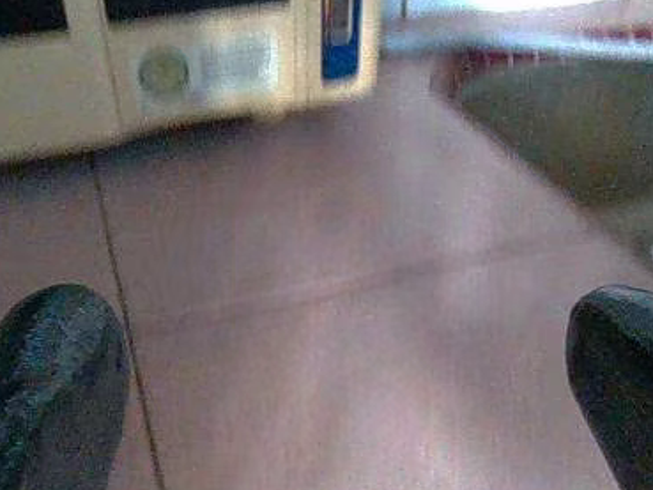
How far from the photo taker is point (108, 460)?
3.39 inches

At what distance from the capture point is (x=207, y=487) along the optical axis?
17.5 centimetres

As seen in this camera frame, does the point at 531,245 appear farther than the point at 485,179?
No

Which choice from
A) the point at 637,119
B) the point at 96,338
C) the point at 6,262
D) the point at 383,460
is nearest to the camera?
the point at 96,338

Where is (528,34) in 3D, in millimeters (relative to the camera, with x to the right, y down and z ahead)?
(124, -129, 450)

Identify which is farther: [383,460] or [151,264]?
[151,264]

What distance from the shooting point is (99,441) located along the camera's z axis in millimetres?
82

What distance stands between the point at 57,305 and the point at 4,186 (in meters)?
0.218

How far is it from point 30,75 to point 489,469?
0.211m

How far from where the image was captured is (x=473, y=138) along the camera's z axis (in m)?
0.341

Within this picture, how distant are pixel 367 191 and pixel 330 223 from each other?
28 mm

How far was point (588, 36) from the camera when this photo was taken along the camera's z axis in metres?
0.470

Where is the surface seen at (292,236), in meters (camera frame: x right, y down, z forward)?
(-0.013, -0.003, 0.267)

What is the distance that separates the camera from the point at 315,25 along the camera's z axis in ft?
0.994

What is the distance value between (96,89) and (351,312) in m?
0.135

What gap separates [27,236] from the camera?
0.258 metres

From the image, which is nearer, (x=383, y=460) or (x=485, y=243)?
(x=383, y=460)

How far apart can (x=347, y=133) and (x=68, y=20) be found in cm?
13.0

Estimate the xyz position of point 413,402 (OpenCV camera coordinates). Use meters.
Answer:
(0.025, 0.045, 0.201)

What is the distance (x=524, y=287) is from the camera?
0.248m

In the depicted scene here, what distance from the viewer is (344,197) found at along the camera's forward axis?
291 millimetres

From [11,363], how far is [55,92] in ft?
0.725

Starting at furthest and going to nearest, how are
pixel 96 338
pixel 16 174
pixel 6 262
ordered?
pixel 16 174 > pixel 6 262 > pixel 96 338
